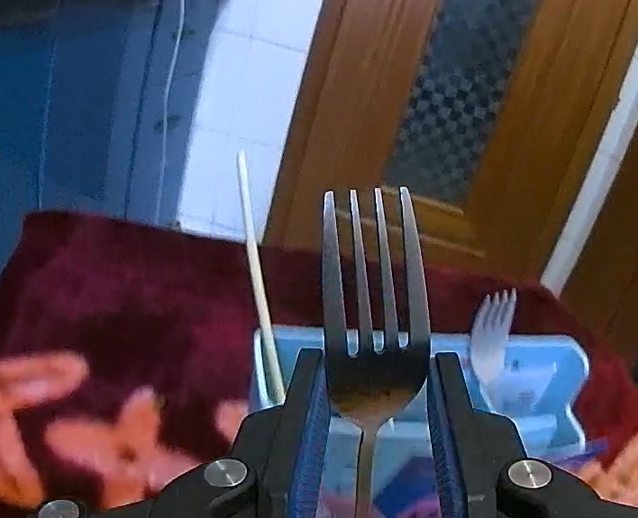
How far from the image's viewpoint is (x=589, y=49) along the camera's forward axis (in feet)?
4.335

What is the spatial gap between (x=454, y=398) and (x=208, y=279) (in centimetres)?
40.4

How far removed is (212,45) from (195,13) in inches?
8.44

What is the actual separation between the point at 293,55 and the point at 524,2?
0.658 m

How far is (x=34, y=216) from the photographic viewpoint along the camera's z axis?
0.499m

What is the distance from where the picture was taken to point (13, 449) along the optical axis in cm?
28.6

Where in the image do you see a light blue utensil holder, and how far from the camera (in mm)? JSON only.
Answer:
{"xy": [545, 372], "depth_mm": 322}

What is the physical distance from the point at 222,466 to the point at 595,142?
160.9 centimetres

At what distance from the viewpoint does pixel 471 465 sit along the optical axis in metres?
0.083

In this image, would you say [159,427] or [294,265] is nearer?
[159,427]

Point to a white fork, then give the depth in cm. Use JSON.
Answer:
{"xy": [493, 336], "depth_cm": 29.5}

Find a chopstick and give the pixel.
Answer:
(257,291)

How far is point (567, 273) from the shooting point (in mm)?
1551

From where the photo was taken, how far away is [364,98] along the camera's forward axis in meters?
1.484

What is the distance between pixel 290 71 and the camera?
59.39 inches

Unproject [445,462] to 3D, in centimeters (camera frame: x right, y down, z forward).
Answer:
(2.0, 3.4, 8.7)

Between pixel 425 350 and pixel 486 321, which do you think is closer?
pixel 425 350

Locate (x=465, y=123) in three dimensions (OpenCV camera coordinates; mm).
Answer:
(406, -377, 1485)

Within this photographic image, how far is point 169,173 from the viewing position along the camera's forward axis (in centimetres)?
155.1

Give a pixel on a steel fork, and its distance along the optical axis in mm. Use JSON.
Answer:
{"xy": [375, 379], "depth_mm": 120}
